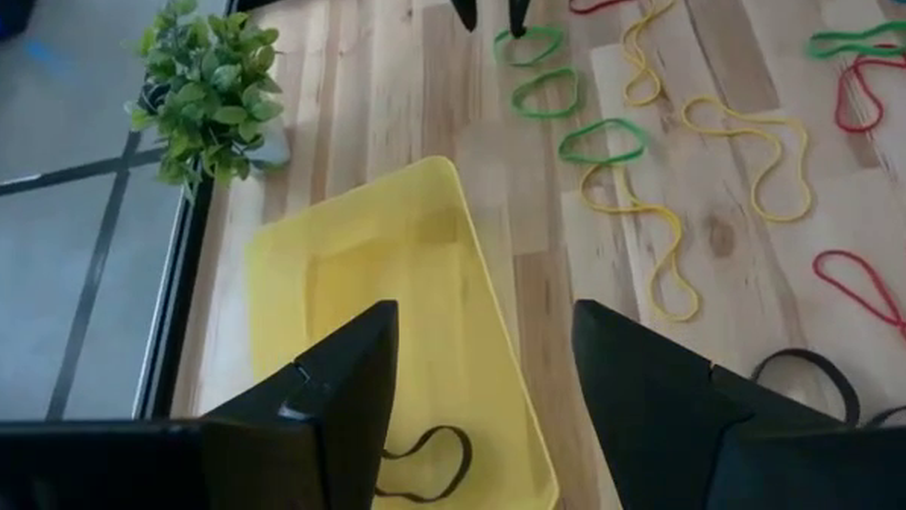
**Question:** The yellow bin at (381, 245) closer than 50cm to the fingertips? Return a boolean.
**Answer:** True

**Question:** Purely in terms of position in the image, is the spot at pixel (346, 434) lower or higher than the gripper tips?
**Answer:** Lower

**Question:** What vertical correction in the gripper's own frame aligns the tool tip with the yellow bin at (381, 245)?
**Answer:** Down: 9.8cm

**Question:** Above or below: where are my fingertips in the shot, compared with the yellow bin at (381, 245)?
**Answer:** Below

